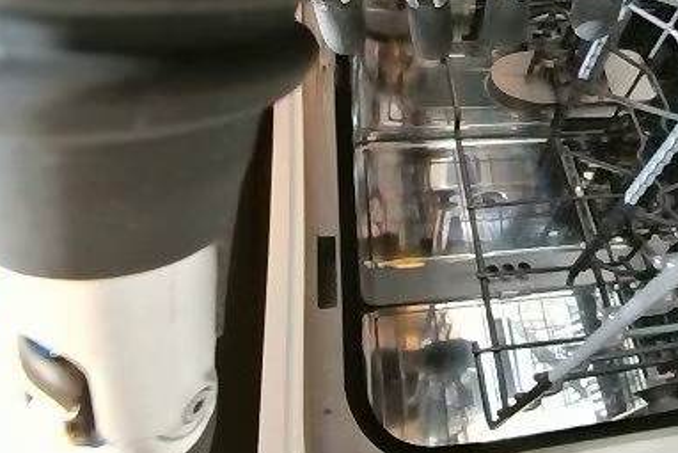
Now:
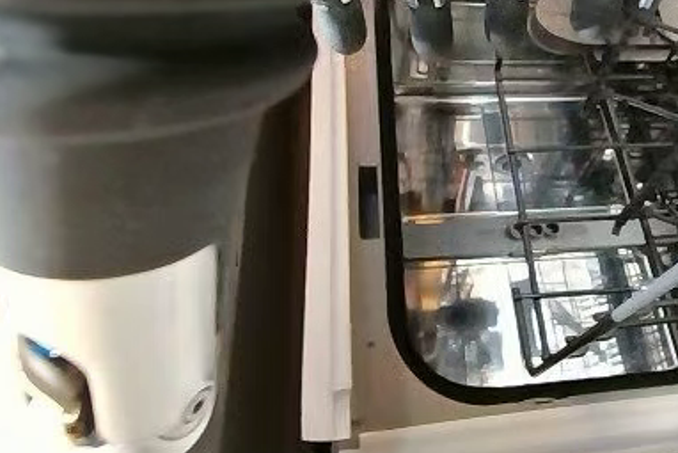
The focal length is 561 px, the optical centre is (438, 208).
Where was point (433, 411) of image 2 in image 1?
out of view
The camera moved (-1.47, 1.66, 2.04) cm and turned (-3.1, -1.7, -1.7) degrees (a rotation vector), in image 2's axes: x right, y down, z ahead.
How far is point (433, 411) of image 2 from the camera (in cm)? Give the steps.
Match in image 1: out of view, so can't triangulate
Estimated depth ~ 22.0 cm
